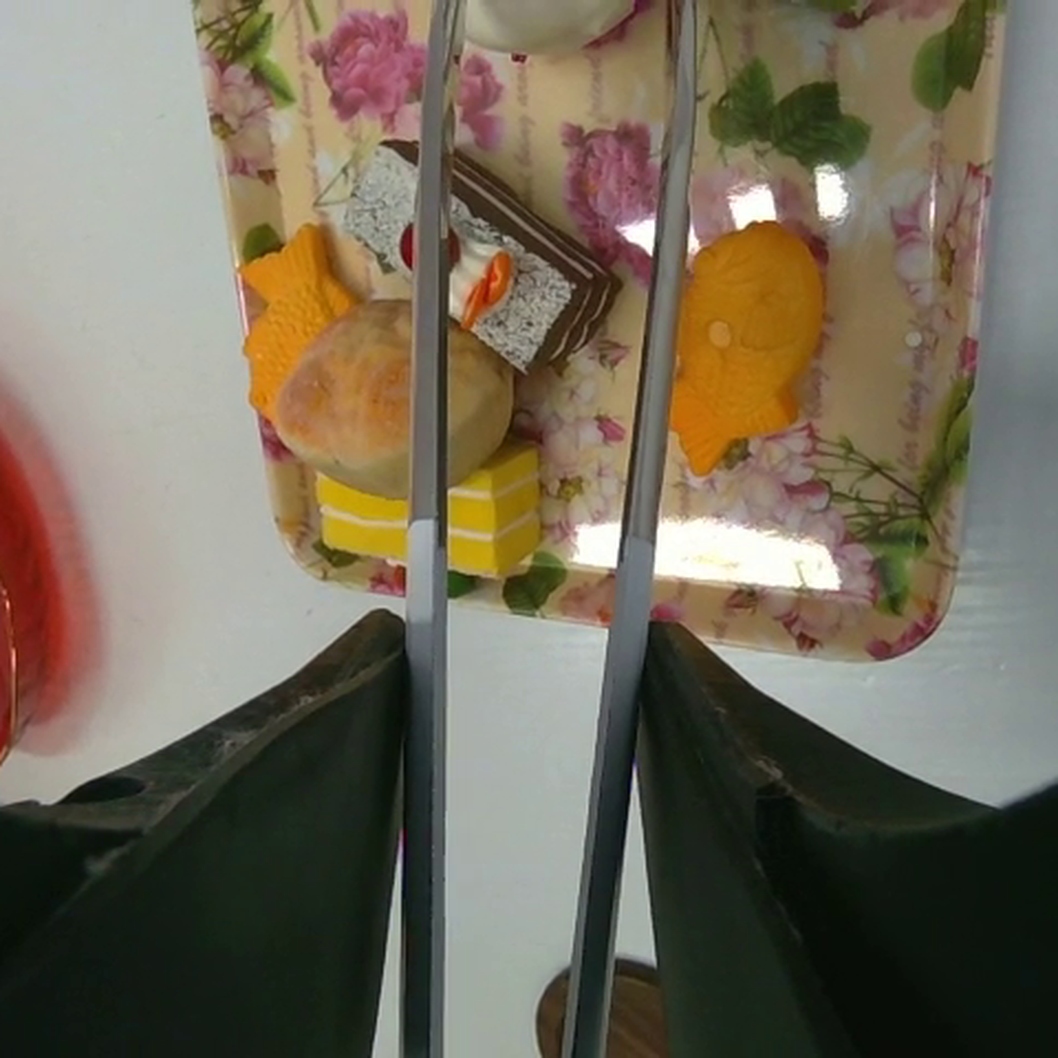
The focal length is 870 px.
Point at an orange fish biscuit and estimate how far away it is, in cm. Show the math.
Pixel: (752, 303)
Edges: (738, 439), (761, 224)
Size in pixels = √((761 − 738)² + (439 − 224)²) = 216 px
Physical size ≈ 5.1 cm
Depth = focal length × physical size ÷ size in pixels = 870 × 5.1 ÷ 216 = 20.5 cm
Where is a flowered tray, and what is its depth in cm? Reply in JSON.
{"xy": [849, 109], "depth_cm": 19.3}
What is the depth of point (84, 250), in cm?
32.7
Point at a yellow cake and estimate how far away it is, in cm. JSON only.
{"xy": [492, 508], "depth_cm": 23.7}
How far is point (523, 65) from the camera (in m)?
0.222
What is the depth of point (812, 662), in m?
0.238
